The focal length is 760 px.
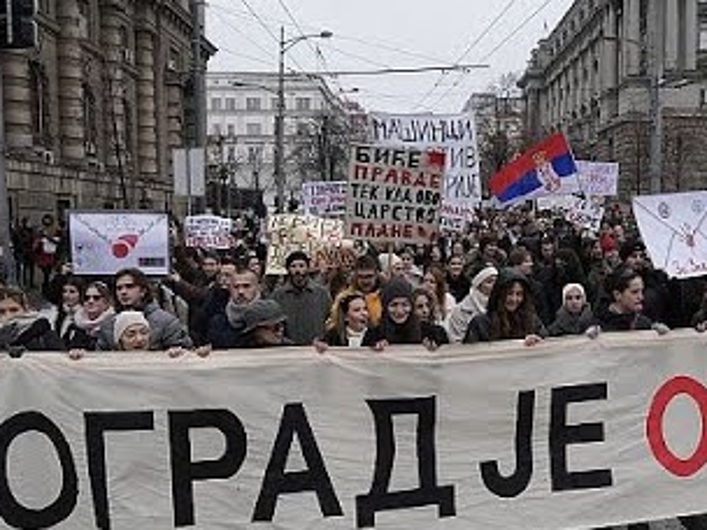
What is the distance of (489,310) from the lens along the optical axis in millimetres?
5259

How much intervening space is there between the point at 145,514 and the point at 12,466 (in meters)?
0.68

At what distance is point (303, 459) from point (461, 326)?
138 inches

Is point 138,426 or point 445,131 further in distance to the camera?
point 445,131

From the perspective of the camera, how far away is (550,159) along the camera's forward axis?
12273 mm

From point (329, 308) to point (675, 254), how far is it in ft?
10.6

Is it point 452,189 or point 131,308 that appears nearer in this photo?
point 131,308

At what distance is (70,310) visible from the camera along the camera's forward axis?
253 inches

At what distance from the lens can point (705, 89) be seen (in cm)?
6323

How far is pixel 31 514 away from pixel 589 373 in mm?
3021

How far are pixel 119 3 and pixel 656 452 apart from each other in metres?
33.0

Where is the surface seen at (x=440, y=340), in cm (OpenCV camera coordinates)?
(59, 50, 504)

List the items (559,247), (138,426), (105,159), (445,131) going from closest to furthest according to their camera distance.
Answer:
(138,426)
(559,247)
(445,131)
(105,159)

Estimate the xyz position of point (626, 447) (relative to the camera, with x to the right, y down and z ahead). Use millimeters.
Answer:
(1580, 1054, 4227)

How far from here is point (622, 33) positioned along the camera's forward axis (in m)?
70.1

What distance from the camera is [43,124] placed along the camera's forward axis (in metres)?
27.1

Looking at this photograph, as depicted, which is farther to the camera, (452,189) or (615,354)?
(452,189)

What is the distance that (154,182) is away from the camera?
38.7m

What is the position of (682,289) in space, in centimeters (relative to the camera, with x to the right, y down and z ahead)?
(357, 26, 790)

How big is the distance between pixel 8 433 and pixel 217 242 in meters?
8.50

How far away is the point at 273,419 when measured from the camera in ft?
13.5

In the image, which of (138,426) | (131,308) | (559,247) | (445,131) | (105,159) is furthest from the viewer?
(105,159)

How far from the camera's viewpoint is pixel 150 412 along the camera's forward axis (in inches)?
162
